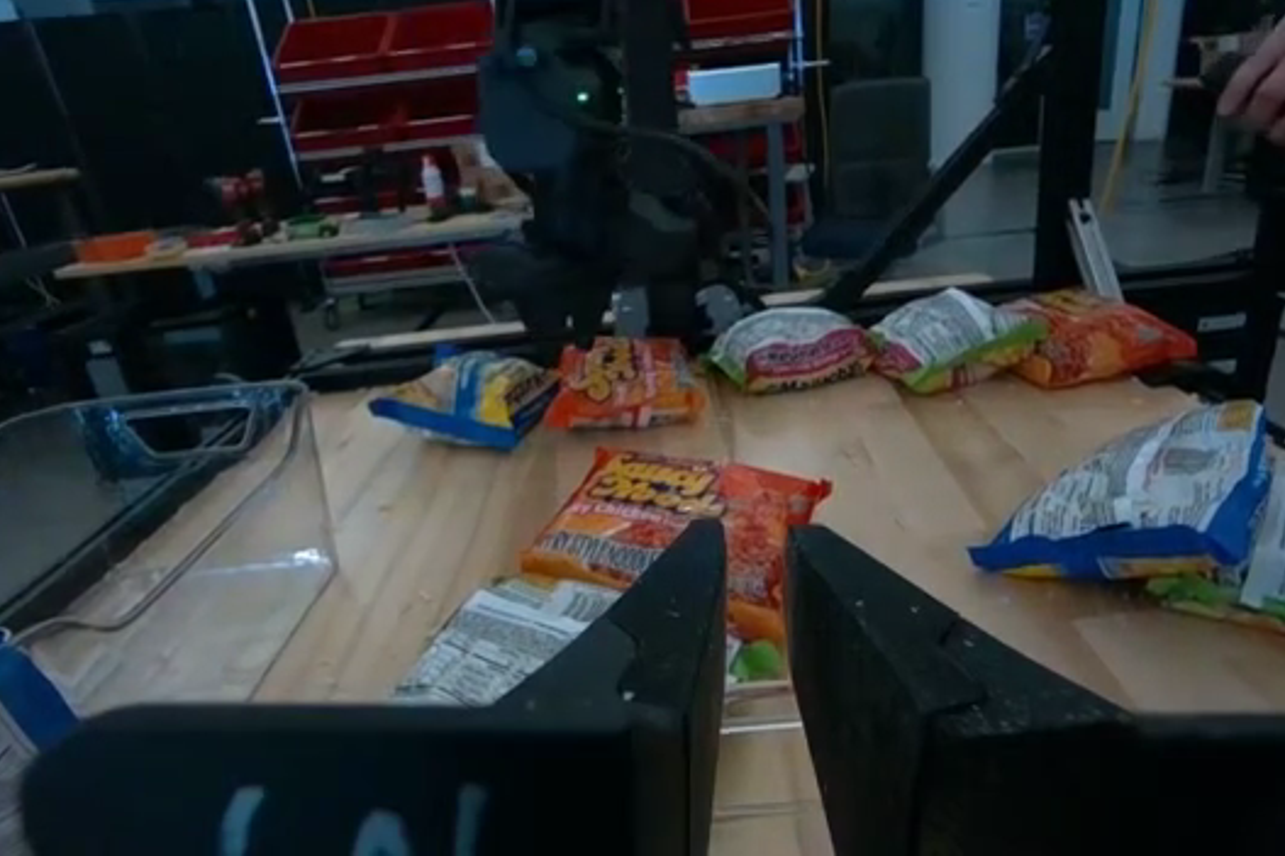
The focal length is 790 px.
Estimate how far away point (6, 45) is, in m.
3.534
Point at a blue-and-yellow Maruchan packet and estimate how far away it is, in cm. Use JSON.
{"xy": [476, 403], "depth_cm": 59.3}
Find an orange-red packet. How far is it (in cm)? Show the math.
Position in the image: (627, 379)
Edges: (562, 382), (698, 382)
Apparent span = 698 − 562 = 136 px
Physical span ≈ 10.5 cm
Depth = focal length × physical span / apparent span = 790 × 10.5 / 136 = 61.0 cm
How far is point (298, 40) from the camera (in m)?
3.834
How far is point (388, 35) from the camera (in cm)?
391.7
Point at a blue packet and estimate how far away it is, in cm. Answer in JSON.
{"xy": [1147, 513], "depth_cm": 34.4}
